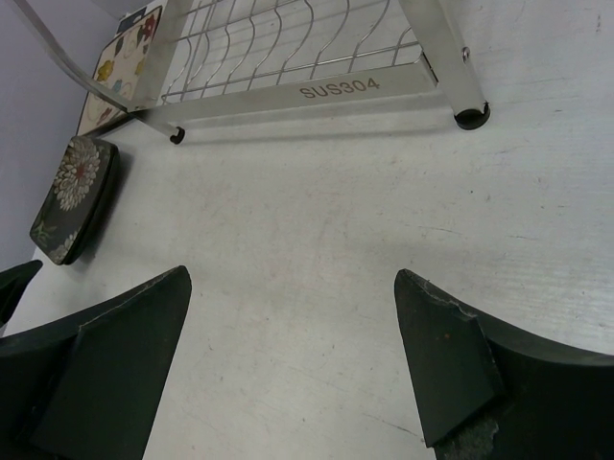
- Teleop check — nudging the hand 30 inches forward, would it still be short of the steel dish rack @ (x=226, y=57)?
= No.
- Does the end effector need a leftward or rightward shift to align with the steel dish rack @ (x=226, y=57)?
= left
